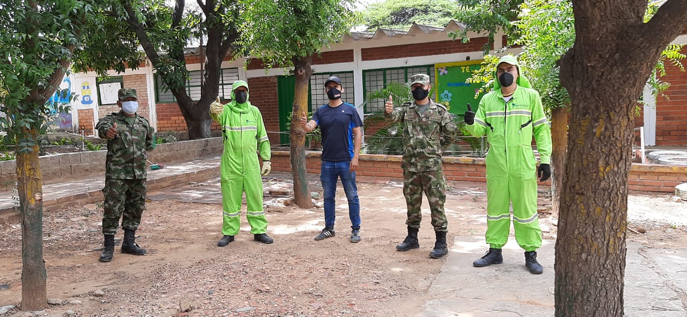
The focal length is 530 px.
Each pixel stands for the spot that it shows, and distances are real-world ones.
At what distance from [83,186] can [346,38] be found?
7.11 meters

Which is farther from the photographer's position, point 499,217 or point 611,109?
point 499,217

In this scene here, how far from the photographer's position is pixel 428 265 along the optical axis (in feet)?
15.6

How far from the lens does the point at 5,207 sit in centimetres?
730

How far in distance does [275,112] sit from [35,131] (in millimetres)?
11431

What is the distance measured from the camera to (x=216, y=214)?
7.71 m

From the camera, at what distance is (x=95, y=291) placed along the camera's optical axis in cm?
441

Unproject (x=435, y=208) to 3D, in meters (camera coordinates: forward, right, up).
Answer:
(5.00, 0.87, -0.47)

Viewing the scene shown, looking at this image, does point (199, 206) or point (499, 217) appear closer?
point (499, 217)

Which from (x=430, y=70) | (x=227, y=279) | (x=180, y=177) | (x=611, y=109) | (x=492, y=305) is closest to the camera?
(x=611, y=109)

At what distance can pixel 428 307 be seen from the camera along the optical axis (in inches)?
144

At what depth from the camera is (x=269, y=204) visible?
7.95m

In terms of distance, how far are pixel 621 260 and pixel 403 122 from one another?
2.87m

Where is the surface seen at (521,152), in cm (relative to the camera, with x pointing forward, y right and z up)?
(436, 146, 5)

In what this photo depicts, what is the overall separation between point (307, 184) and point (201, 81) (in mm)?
7930

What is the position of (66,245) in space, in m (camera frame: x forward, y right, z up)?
(6.13, -3.21, -1.01)

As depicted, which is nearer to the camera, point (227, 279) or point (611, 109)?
point (611, 109)

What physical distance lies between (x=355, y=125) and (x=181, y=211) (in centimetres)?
365

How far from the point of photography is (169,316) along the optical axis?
3.71 metres

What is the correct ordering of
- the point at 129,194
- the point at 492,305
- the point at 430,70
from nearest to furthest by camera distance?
the point at 492,305
the point at 129,194
the point at 430,70

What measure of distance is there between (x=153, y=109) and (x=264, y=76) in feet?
14.5

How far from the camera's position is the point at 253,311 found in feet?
12.2

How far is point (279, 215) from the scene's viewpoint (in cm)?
743
